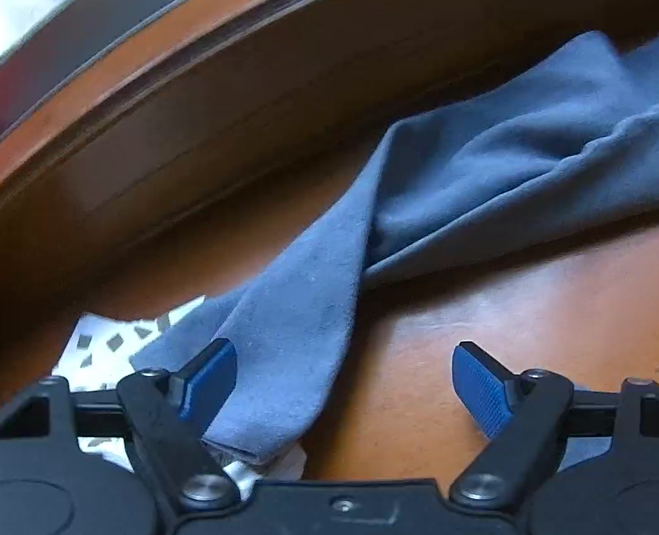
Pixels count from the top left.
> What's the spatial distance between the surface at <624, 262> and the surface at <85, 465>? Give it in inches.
~7.6 in.
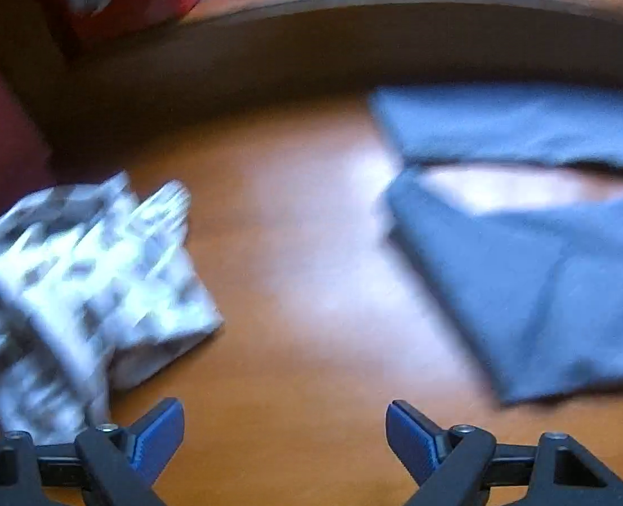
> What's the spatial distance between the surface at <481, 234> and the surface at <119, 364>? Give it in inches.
~8.2 in.
